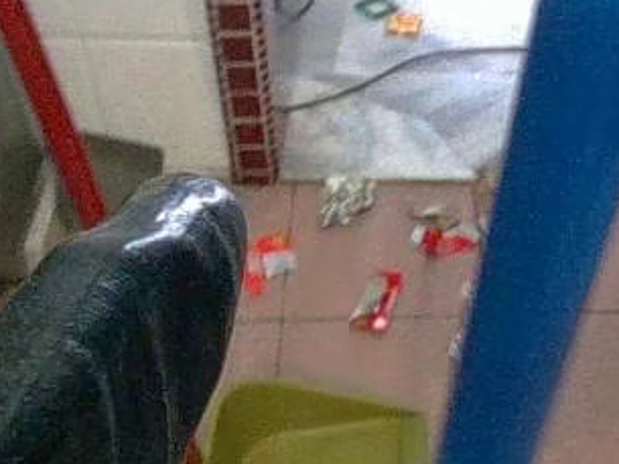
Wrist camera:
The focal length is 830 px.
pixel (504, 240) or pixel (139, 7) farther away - pixel (139, 7)
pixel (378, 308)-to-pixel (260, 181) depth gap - 19.1 centimetres
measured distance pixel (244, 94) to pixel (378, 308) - 36.6 centimetres
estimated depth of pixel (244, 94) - 120.2 centimetres
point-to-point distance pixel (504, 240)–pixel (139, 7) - 112.0 centimetres
